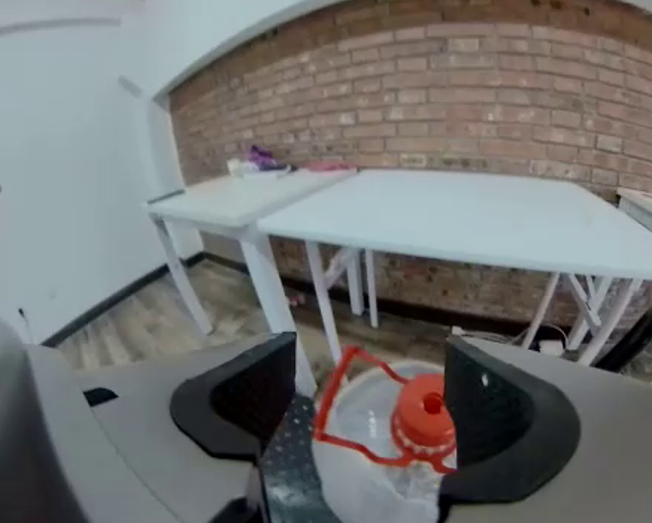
In camera coordinates, the spot at (343, 242) has a depth of 13.9 inches.
The camera depth at the spot at (406, 41) is 20.5 inches.
Measured from the camera, the spot at (440, 329) is 39.8 inches away.
How much farther the spot at (355, 27) is than the spot at (527, 184) from the camera: 3.8 inches.
From the spot at (527, 184) to the spot at (194, 277) it is 85.3 inches.
Taking depth into account, the spot at (440, 329) and the spot at (343, 242) are 36.3 inches apart.
